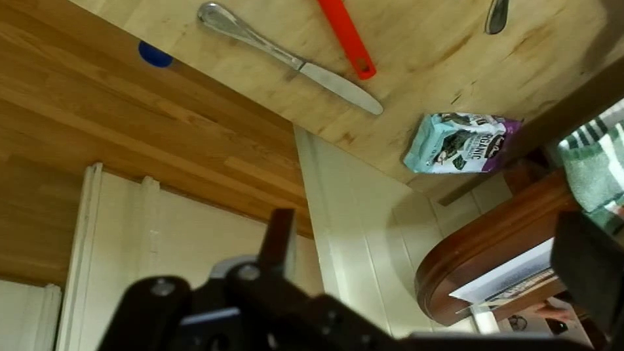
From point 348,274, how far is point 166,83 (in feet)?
3.244

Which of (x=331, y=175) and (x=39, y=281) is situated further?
(x=39, y=281)

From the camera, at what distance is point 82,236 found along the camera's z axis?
5.416ft

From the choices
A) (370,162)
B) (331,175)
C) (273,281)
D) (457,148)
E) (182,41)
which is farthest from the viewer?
(331,175)

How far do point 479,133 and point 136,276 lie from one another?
141.5cm

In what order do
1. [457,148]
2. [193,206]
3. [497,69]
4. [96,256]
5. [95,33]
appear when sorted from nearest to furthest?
1. [497,69]
2. [457,148]
3. [95,33]
4. [96,256]
5. [193,206]

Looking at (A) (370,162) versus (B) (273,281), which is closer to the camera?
(B) (273,281)

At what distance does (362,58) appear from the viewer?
1.715 ft

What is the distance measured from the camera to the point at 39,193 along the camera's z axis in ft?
6.335

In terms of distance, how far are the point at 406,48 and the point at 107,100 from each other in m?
1.355

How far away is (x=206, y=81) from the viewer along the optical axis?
1627 millimetres

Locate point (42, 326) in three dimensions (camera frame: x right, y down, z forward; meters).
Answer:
(-1.263, 0.708, 2.315)

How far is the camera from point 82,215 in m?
1.699

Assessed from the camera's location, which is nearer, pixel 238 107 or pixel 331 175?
pixel 331 175

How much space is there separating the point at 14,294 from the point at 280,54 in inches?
93.62

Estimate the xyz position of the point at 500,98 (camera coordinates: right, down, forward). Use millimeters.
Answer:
(244, -100, 613)

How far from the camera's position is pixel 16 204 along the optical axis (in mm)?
1962

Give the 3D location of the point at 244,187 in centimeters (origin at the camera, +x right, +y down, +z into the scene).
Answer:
(-29.2, 5.4, 209.3)

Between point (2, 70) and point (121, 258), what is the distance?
692 millimetres

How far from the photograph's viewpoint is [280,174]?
2.066 m

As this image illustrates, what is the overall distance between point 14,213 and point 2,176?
234 millimetres

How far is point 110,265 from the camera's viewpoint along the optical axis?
164.9 centimetres

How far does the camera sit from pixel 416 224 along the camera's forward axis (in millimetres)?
873
